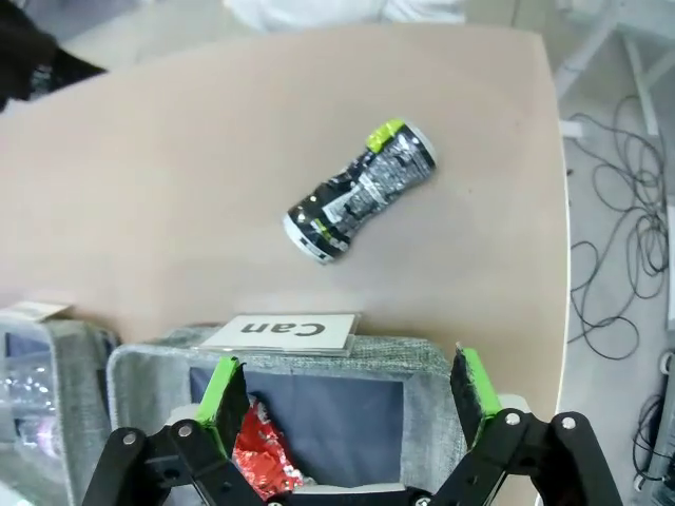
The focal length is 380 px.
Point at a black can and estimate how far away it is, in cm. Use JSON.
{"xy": [359, 190], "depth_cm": 29.1}
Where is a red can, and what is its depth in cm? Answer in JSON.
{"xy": [256, 453], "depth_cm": 29.9}
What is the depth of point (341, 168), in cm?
34.3
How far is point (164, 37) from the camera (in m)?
1.468
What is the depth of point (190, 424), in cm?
9.4
